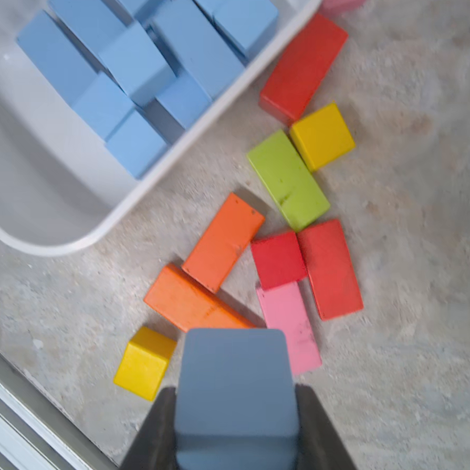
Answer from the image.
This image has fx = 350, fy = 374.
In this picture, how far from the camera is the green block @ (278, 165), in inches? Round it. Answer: Estimated at 9 inches.
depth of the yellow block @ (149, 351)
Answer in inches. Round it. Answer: Close to 9 inches.
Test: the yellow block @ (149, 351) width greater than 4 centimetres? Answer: no
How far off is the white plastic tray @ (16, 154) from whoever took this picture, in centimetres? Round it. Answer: I'd estimate 25 centimetres.
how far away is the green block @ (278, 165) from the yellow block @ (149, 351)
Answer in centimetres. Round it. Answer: approx 14 centimetres
